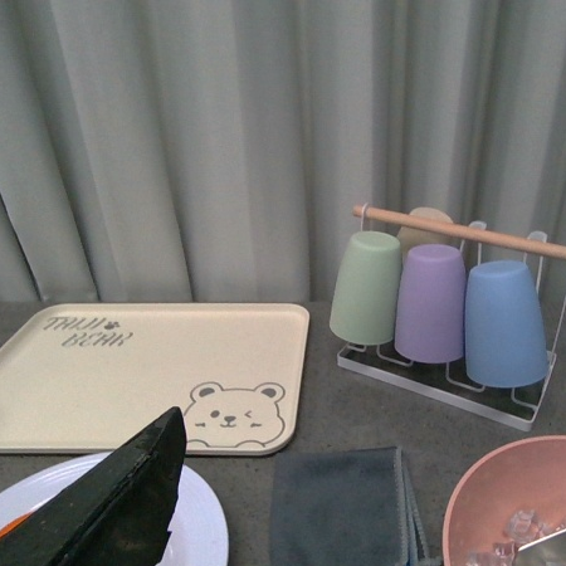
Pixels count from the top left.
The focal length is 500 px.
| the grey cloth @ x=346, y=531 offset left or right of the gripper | 0.4 centimetres left |
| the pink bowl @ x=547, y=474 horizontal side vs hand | right |
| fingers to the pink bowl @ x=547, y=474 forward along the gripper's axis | 18.6 centimetres |
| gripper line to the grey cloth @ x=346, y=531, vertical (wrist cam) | 29.1 centimetres down |
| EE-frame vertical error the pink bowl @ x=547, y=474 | 22.6 centimetres down |
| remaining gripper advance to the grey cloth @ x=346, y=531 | 18.5 centimetres |
